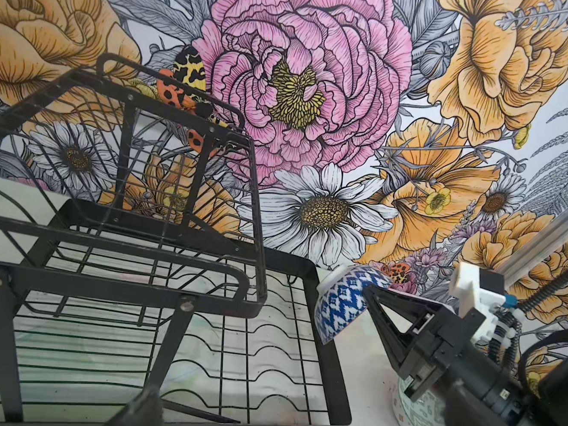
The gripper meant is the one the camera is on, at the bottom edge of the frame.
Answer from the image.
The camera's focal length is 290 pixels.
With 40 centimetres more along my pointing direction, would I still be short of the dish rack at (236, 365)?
no
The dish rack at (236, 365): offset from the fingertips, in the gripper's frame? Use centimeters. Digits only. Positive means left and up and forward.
(10.0, -24.7, 23.3)
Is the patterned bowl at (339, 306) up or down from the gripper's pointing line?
down
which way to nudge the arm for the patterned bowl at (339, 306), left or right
right
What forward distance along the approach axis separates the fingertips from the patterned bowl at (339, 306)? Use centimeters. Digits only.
20.5
